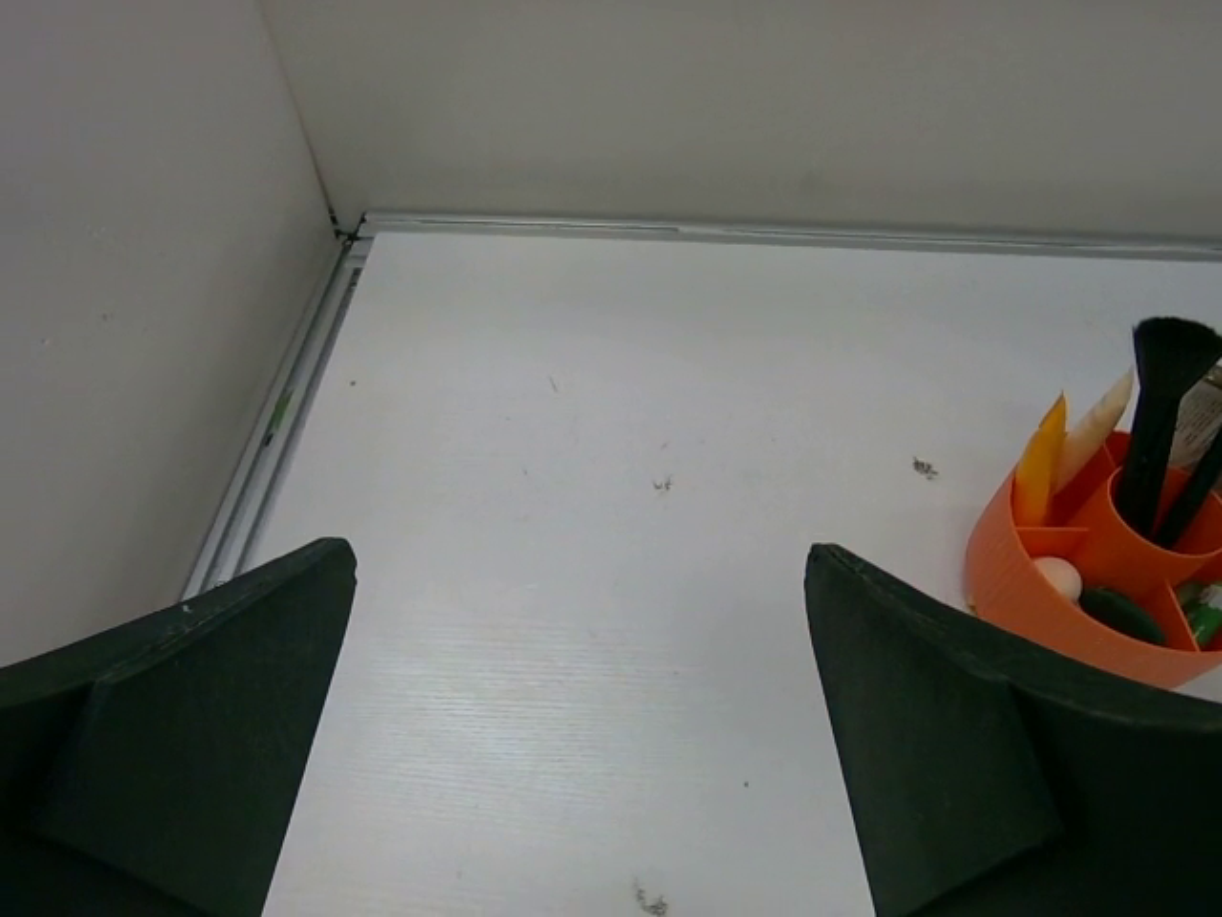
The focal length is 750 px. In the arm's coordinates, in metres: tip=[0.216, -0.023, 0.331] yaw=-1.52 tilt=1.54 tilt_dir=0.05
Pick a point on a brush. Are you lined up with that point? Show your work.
Brush: pixel (1177, 352)
Spot straight below the gripper: (599, 860)
Gap right in the picture: about 0.290 m
Gap up in the picture: about 0.193 m
Picture right, in the arm's axes = (cos(yaw), sin(yaw)) = (cos(-1.52), sin(-1.52)) = (0.051, -0.999)
Picture up, in the arm's axes = (-sin(yaw), cos(yaw)) = (0.999, 0.051)
Move = gap right * picture right + gap up * picture up = 0.290 * (0.051, -0.999) + 0.193 * (0.999, 0.051) = (0.208, -0.280) m
Target = tip + move = (0.216, -0.023) + (0.208, -0.280) = (0.424, -0.303) m
Distance to move = sqrt(0.208^2 + (-0.280)^2) = 0.349 m
Lined up (within 0.02 m)? 0.349 >= 0.02, so no
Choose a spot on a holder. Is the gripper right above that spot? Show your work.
Holder: pixel (1012, 597)
Spot straight below the gripper: (599, 860)
Gap right in the picture: about 0.237 m
Gap up in the picture: about 0.122 m
Picture right, in the arm's axes = (cos(yaw), sin(yaw)) = (cos(-1.52), sin(-1.52)) = (0.051, -0.999)
Picture up, in the arm's axes = (-sin(yaw), cos(yaw)) = (0.999, 0.051)
Move = gap right * picture right + gap up * picture up = 0.237 * (0.051, -0.999) + 0.122 * (0.999, 0.051) = (0.134, -0.231) m
Target = tip + move = (0.216, -0.023) + (0.134, -0.231) = (0.350, -0.254) m
Distance to move = sqrt(0.134^2 + (-0.231)^2) = 0.267 m
Lined up (within 0.02 m)? 0.267 >= 0.02, so no
